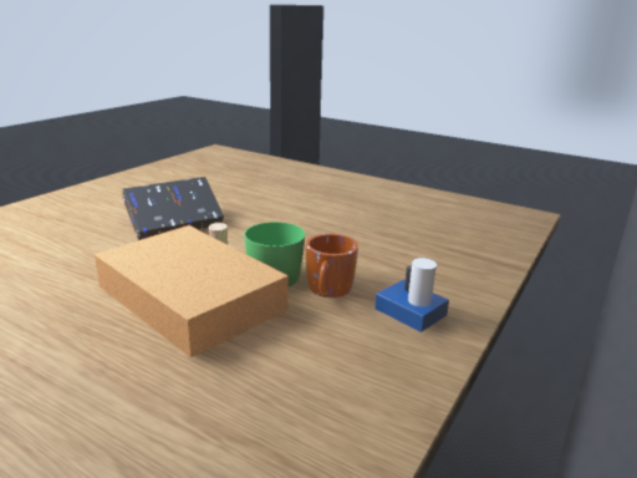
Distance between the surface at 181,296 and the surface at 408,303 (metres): 0.297 metres
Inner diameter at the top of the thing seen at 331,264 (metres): 0.067 metres
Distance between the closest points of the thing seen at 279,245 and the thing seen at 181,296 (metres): 0.006 metres
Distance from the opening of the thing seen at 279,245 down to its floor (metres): 0.069 metres
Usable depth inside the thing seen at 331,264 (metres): 0.065 metres
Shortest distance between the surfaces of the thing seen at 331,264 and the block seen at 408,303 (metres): 0.049 metres
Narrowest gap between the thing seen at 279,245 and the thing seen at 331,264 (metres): 0.006 metres
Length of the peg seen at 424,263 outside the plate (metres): 0.057 metres
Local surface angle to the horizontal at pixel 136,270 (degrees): 0 degrees
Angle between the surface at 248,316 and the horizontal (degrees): 90 degrees
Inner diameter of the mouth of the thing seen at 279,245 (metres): 0.087 metres
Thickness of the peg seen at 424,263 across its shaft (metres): 0.031 metres
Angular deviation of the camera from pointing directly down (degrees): 66 degrees
